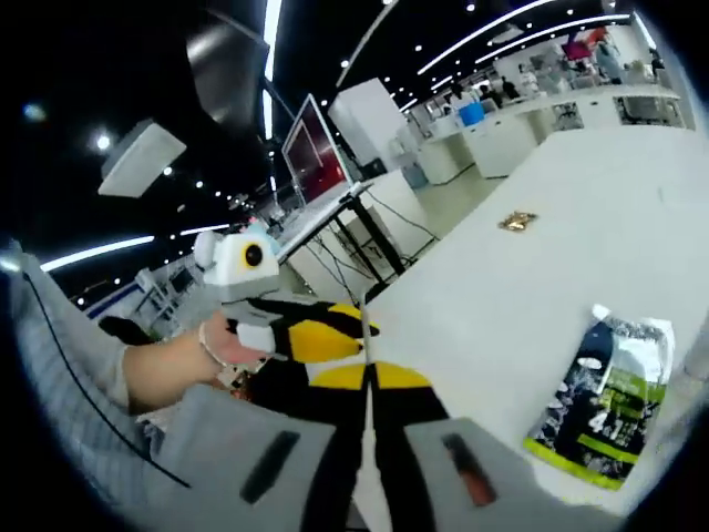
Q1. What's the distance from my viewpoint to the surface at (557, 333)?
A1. around 16.8 centimeters

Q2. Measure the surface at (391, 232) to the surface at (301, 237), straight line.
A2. around 161.5 centimeters

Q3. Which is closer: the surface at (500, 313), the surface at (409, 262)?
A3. the surface at (500, 313)

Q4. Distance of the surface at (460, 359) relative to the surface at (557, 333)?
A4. around 11.4 centimeters

